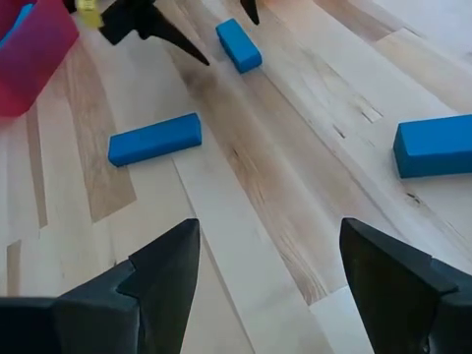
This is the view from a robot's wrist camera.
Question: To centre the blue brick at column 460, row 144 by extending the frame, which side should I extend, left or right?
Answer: right

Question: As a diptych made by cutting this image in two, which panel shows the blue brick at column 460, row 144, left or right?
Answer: right

